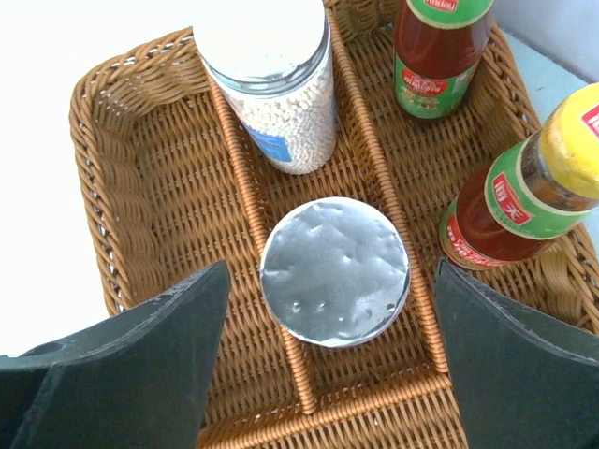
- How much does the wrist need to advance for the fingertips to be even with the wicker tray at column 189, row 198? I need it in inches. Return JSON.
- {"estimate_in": 5.2}
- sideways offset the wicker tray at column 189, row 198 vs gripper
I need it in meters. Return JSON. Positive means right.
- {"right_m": -0.111}
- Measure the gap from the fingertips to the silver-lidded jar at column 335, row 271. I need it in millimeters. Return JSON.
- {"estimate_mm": 3}
